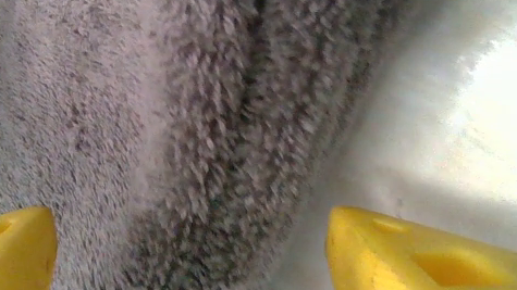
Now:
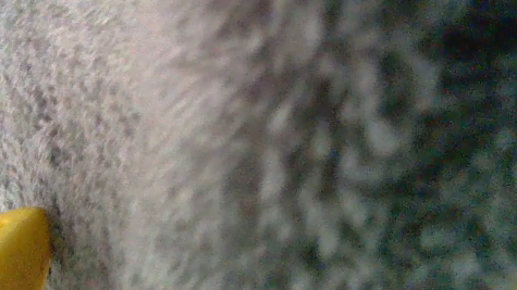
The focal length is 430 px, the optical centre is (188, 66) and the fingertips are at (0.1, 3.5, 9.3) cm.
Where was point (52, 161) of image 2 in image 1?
[77, 147]
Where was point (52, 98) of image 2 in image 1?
[83, 111]
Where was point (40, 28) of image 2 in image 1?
[81, 70]
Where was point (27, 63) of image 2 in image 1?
[69, 88]
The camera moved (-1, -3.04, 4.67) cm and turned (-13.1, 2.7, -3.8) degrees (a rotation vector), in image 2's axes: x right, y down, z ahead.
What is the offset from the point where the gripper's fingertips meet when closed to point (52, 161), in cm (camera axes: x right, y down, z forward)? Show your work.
Match in image 1: (77, 147)
Lens distortion: small
Corrected for the turn = (77, 147) rotated by (13.1, -2.7, 3.8) degrees = (55, 40)
Shift in y = 40 − 161 = -121 px
Pixels from centre = 40 − 66 = -26 px
Depth = (focal length × move down − pixels from centre × move ahead) / shift = (430 × (-3.04) − (-26) × 4.67) / (-121) = (-1307.2 − (-121.42)) / (-121) = -1185.78 / (-121) = 9.8 cm
Right of the camera = (x − centre x) × depth / focal length = (52 − 188) × 9.8 / 430 = -3.1 cm
Down from the camera = (y − centre y) × depth / focal length = (161 − 66) × 9.8 / 430 = 2.2 cm
From the fingertips = (right, down, depth) − fingertips = (-3.1, 2.2, 9.8) − (0.1, 3.5, 9.3) = (-3.2, -1.3, 0.5) cm
Between the fingers? maybe
